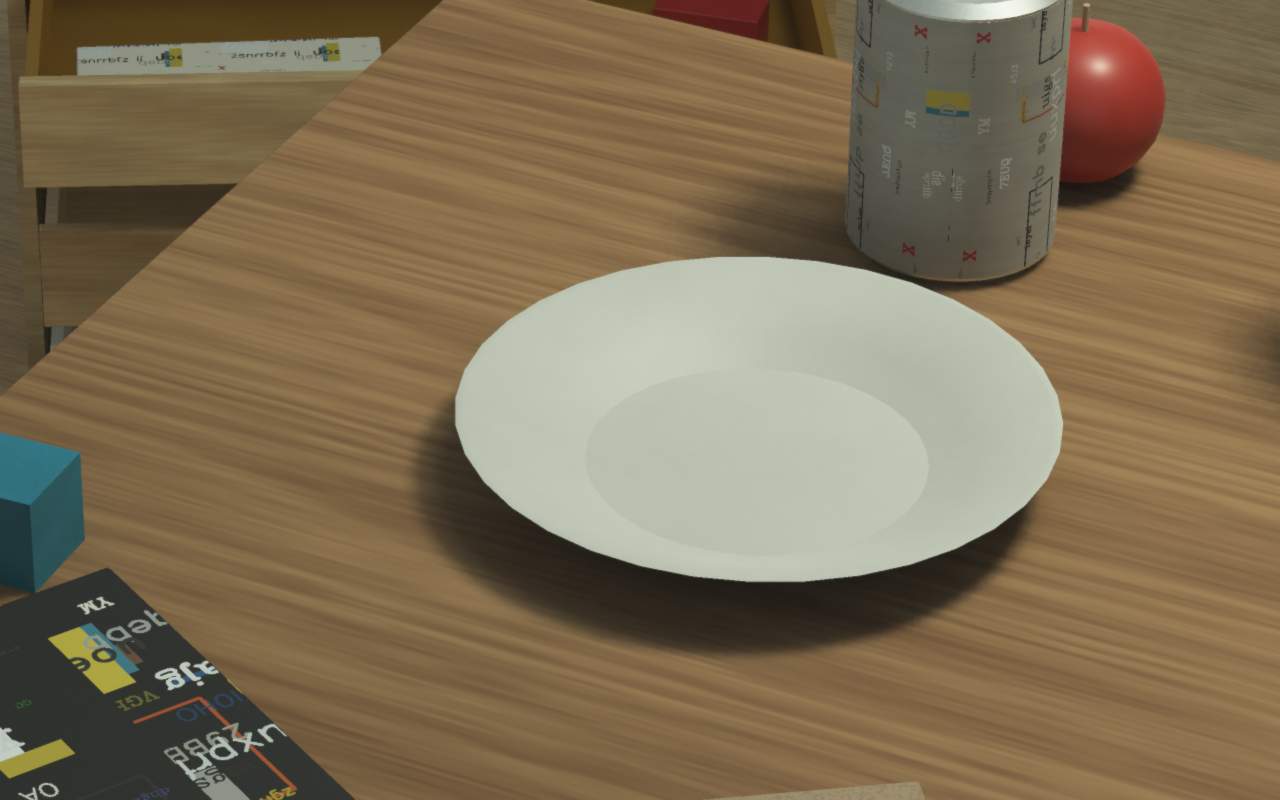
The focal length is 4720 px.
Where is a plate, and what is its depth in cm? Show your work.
Pixel: (758, 419)
Opposite edges: (456, 419), (1061, 419)
Span in the image = 1061 − 456 = 605 px
Physical span ≈ 19.6 cm
Distance from the camera = focal length × physical span / span in the image = 4720 × 19.6 / 605 = 152.9 cm
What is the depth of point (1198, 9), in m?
3.734
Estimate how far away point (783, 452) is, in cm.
154.4
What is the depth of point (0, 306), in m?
3.317
